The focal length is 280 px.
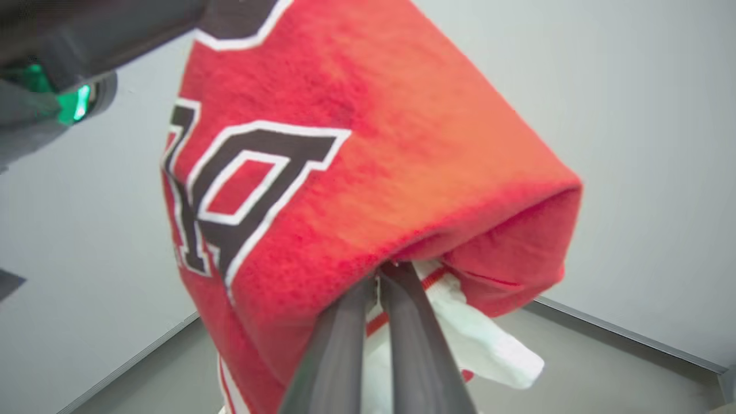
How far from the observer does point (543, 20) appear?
1.288ft

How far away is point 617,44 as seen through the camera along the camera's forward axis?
360 millimetres

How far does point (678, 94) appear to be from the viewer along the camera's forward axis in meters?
0.348

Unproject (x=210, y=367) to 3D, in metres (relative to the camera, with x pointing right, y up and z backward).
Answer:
(-0.319, -0.329, -0.560)

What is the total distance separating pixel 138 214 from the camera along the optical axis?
1.440ft

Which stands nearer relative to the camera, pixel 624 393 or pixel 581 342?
pixel 624 393

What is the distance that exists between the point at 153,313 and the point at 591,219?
79.8 centimetres

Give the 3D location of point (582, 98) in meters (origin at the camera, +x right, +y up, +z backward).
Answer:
(0.320, 0.161, -0.410)

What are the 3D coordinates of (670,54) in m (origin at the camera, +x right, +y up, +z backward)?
(0.389, 0.194, -0.336)

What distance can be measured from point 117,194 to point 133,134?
92 millimetres

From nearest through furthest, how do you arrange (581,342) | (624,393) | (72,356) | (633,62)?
(633,62) < (72,356) < (624,393) < (581,342)

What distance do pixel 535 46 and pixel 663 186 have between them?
0.924ft

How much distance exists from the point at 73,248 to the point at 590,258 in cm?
83.3

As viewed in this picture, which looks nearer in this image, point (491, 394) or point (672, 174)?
point (672, 174)

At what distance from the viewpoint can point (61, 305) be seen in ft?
1.266

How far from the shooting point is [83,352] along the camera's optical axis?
0.426m

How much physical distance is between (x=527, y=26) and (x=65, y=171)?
2.208ft

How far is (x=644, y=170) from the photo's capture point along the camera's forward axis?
40.4 cm

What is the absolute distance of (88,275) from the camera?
405mm

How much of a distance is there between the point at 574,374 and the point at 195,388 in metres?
0.739

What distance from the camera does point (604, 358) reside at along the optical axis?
559 mm

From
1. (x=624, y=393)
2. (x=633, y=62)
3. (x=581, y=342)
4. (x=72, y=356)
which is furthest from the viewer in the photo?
(x=581, y=342)
